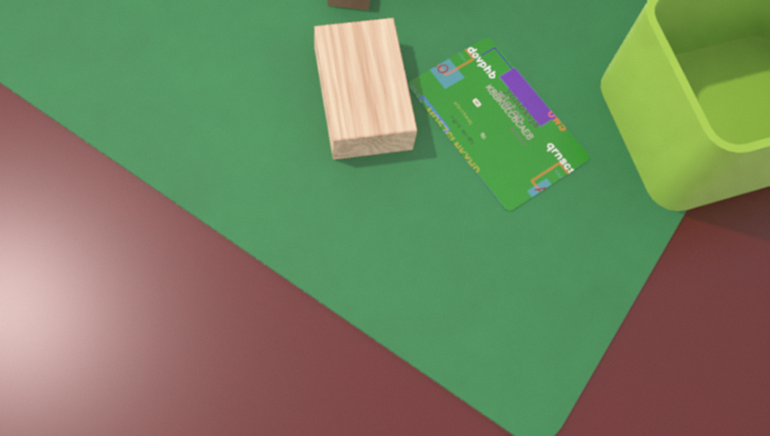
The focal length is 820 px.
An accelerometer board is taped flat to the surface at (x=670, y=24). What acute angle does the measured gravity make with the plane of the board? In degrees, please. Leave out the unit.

0

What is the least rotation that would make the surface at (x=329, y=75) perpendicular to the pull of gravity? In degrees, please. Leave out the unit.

1

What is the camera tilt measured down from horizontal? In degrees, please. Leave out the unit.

68

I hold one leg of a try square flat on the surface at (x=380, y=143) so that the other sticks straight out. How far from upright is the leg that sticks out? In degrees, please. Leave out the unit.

90

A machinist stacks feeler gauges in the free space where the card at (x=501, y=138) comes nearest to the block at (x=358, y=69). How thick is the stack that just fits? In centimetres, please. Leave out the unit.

0.5

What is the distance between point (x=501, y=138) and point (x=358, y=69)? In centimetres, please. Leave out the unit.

8.0

